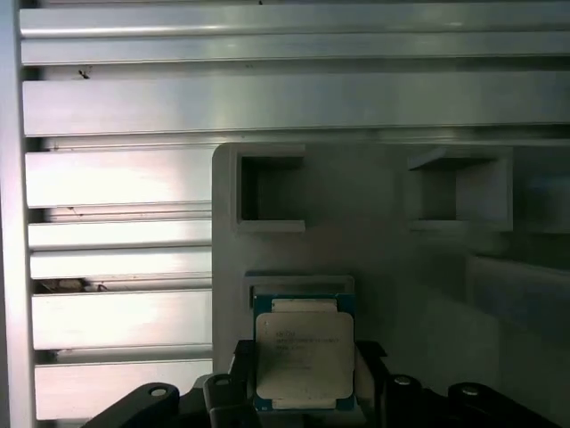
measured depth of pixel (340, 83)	20 cm
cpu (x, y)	(303, 358)
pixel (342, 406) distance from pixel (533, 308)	9 cm
